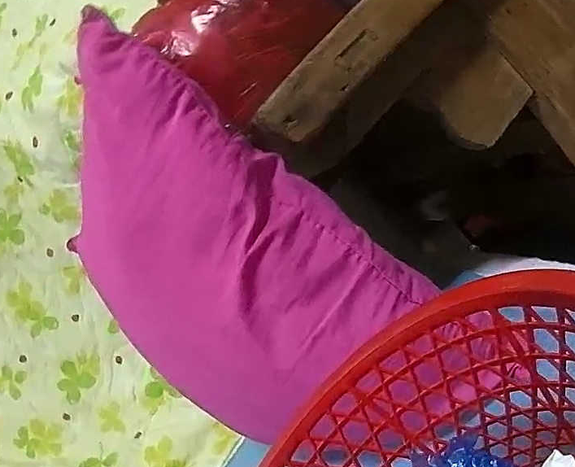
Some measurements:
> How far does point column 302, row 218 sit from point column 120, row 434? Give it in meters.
About 0.903 meters apart.
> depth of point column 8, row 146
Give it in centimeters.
I'd say 83.6 centimeters.
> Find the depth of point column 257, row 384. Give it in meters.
Looks like 0.343 meters.
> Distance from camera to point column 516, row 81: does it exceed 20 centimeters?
Yes.
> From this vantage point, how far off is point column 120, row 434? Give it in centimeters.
Around 99.4 centimeters.
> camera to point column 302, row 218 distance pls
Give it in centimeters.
30.2 centimeters from the camera.
